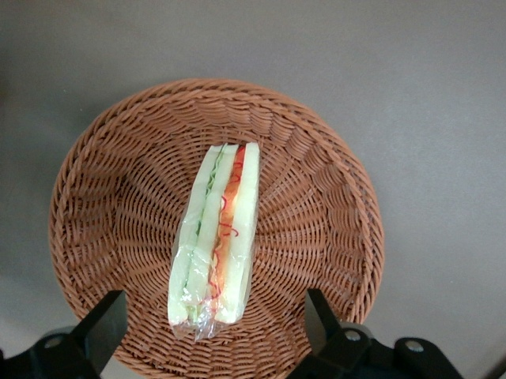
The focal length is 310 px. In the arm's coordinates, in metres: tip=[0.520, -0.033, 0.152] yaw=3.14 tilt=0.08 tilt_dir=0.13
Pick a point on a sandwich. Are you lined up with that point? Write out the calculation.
Sandwich: at (215, 241)
Going straight down, the gripper lands at: (242, 256)
Gap right in the picture: about -0.019 m
Gap up in the picture: about 0.011 m
Picture right, in the arm's axes = (cos(yaw), sin(yaw)) = (cos(3.14), sin(3.14)) = (-1.000, 0.002)
Picture up, in the arm's axes = (-sin(yaw), cos(yaw)) = (-0.002, -1.000)
Move = gap right * picture right + gap up * picture up = -0.019 * (-1.000, 0.002) + 0.011 * (-0.002, -1.000) = (0.019, -0.011) m
New position = tip + move = (0.520, -0.033) + (0.019, -0.011) = (0.539, -0.044) m
Length of the move = sqrt(0.019^2 + (-0.011)^2) = 0.022 m
Lined up (within 0.02 m)? 0.022 >= 0.02, so no
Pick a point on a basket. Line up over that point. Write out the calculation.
Basket: at (316, 198)
Going straight down, the gripper lands at: (242, 256)
Gap right in the picture: about 0.061 m
Gap up in the picture: about 0.024 m
Picture right, in the arm's axes = (cos(yaw), sin(yaw)) = (cos(3.14), sin(3.14)) = (-1.000, 0.002)
Picture up, in the arm's axes = (-sin(yaw), cos(yaw)) = (-0.002, -1.000)
Move = gap right * picture right + gap up * picture up = 0.061 * (-1.000, 0.002) + 0.024 * (-0.002, -1.000) = (-0.061, -0.024) m
New position = tip + move = (0.520, -0.033) + (-0.061, -0.024) = (0.459, -0.057) m
Length of the move = sqrt((-0.061)^2 + (-0.024)^2) = 0.066 m
Lined up to begin with (within 0.02 m)? 0.066 >= 0.02, so no
